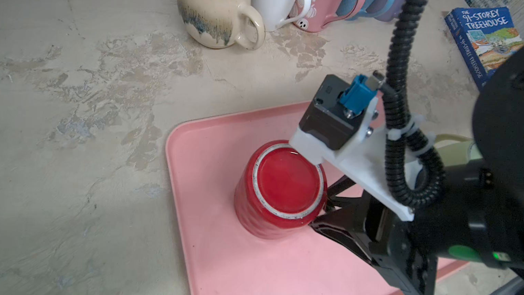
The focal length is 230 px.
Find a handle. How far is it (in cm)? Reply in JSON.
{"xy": [246, 10], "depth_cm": 30.1}
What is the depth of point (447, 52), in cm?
48.6
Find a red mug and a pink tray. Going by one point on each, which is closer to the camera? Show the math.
Red mug: pixel (281, 188), depth ≈ 21.4 cm
Pink tray: pixel (269, 289), depth ≈ 25.9 cm
Compare the depths: 21.4 < 25.9
Closer: red mug
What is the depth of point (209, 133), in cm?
31.1
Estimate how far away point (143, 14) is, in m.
0.364
